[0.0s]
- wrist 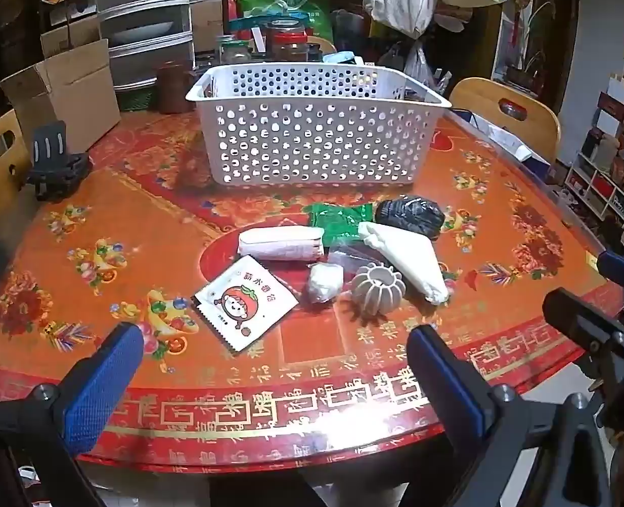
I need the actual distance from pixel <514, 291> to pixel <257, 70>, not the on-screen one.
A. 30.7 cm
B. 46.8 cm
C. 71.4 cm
B. 46.8 cm
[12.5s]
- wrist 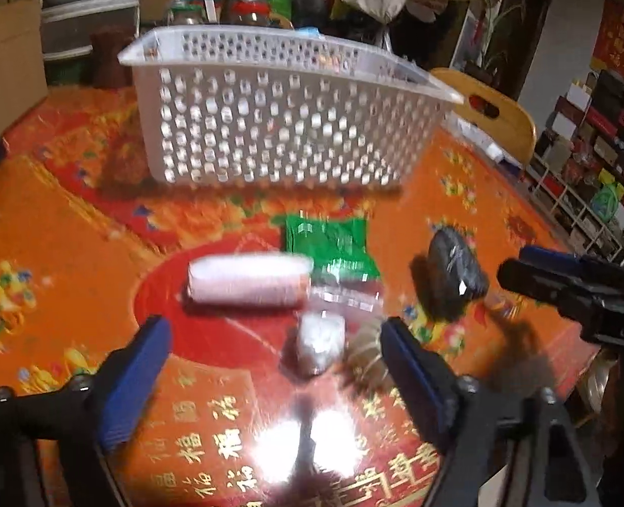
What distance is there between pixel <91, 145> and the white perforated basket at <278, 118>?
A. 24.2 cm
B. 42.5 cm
A. 24.2 cm
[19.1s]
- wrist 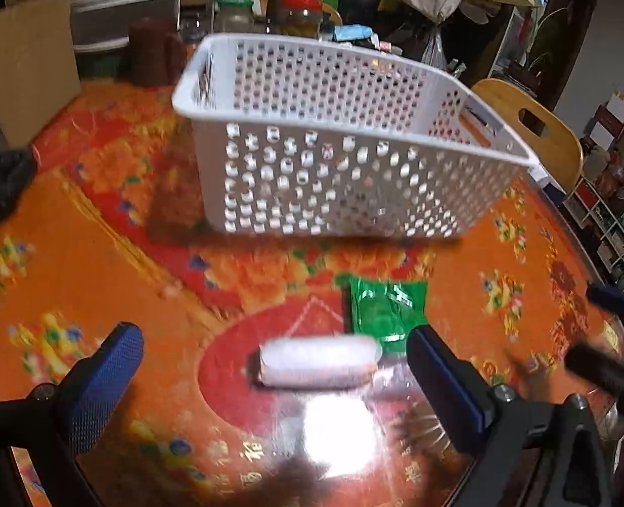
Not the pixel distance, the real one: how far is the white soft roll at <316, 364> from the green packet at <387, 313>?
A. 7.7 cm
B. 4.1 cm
A. 7.7 cm
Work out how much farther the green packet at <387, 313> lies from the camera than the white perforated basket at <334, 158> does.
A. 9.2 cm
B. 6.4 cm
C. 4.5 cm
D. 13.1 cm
C. 4.5 cm
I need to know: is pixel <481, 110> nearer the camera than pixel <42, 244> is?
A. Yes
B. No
B. No
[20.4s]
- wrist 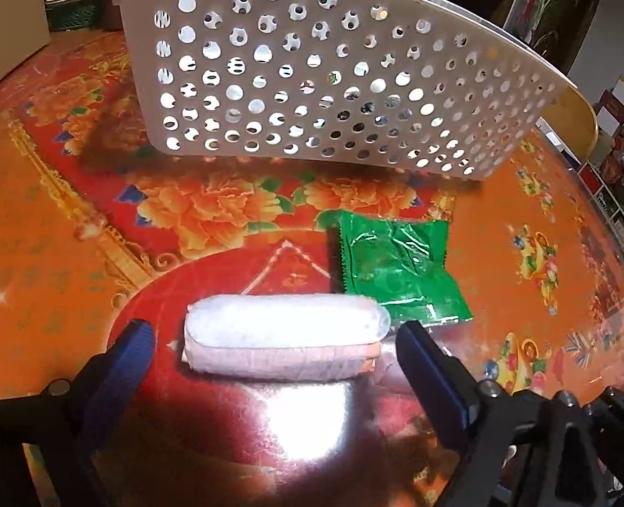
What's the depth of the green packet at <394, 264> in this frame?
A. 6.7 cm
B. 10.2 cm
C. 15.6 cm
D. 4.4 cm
C. 15.6 cm
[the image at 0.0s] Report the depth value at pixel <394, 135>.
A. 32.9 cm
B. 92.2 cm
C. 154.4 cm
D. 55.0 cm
A. 32.9 cm
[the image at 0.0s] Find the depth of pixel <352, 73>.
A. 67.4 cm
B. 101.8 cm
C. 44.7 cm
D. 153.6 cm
C. 44.7 cm
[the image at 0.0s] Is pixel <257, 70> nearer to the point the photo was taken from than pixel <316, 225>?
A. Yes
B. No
B. No
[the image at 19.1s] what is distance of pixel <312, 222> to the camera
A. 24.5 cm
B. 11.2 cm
A. 24.5 cm
